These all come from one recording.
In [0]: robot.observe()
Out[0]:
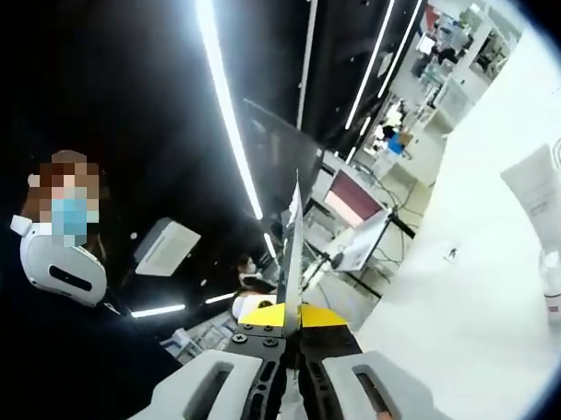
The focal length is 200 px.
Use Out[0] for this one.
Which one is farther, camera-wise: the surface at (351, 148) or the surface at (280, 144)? surface at (351, 148)
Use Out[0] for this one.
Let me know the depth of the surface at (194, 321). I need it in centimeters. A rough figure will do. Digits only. 491
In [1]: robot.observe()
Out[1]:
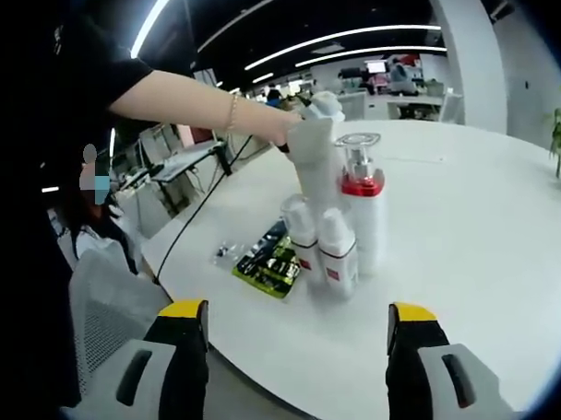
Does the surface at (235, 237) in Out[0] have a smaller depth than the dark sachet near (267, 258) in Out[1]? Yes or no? No
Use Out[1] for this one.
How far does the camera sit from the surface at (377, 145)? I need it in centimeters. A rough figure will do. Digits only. 58
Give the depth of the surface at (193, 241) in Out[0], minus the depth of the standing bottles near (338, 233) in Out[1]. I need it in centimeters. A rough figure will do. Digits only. 279
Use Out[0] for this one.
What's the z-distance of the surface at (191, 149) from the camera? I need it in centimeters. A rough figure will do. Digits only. 227
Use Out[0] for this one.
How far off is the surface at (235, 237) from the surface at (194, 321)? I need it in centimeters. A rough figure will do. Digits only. 326
